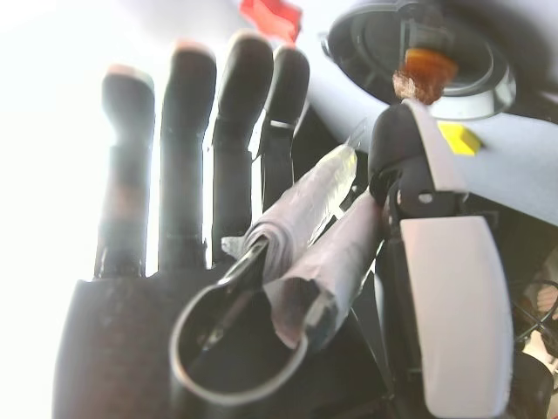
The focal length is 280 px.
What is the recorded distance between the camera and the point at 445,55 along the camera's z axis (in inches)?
8.48

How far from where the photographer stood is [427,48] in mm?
220

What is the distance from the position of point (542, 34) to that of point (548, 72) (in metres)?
0.038

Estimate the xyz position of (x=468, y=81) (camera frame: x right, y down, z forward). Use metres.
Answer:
(0.160, -0.122, 0.227)

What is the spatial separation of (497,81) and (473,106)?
1.55 inches

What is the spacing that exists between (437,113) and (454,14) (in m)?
0.132

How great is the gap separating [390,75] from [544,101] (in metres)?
0.136

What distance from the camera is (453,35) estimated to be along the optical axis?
19.0 centimetres

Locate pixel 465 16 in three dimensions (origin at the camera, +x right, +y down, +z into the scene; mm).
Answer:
(116, -131, 164)

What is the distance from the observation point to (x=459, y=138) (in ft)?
1.128

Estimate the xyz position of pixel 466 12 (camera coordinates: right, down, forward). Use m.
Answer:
(0.117, -0.134, 0.164)

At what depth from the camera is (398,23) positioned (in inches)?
8.37

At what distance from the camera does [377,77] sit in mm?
293

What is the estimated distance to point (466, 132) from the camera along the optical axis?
0.336 meters

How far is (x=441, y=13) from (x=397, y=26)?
6.3 cm

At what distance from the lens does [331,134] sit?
0.750m

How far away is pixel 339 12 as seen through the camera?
0.231m
